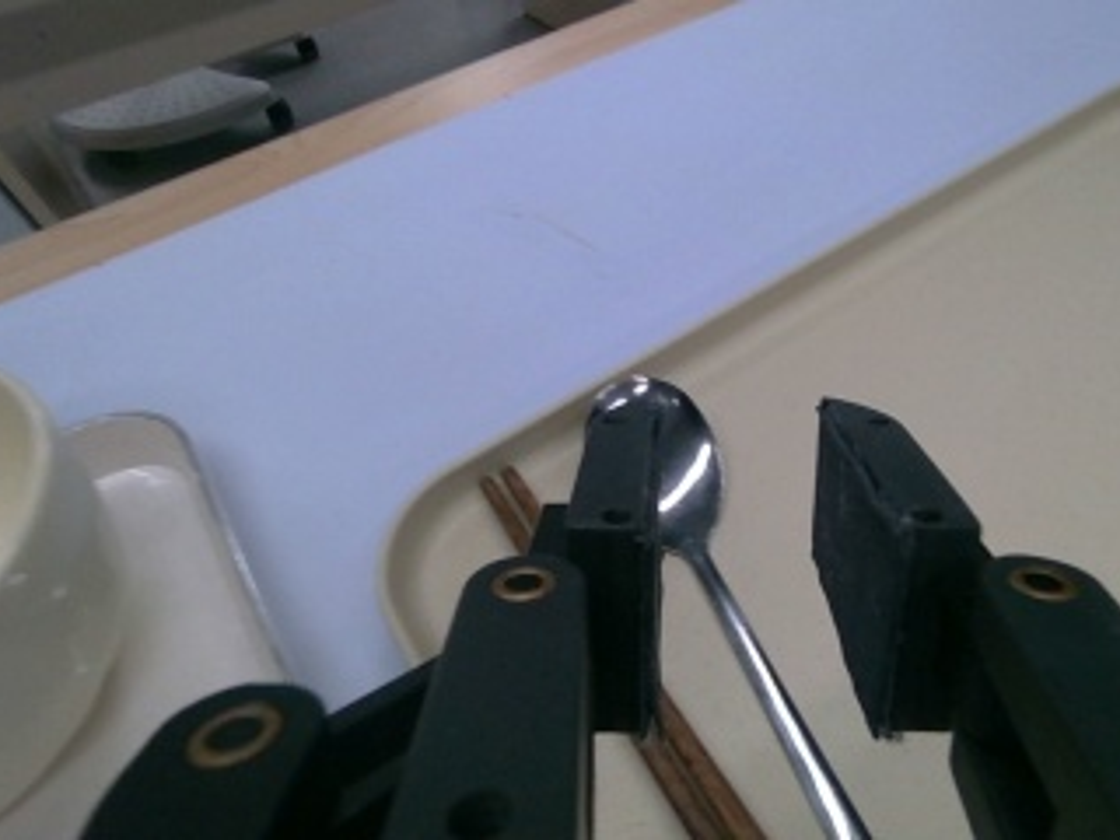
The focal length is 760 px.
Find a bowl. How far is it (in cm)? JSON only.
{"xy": [19, 547], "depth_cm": 14.0}
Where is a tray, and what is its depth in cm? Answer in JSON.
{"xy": [1118, 316], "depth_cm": 24.8}
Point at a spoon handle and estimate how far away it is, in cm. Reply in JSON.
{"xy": [827, 799], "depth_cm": 16.1}
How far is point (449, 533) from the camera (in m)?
0.211
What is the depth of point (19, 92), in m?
1.040
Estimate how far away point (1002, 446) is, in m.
0.218
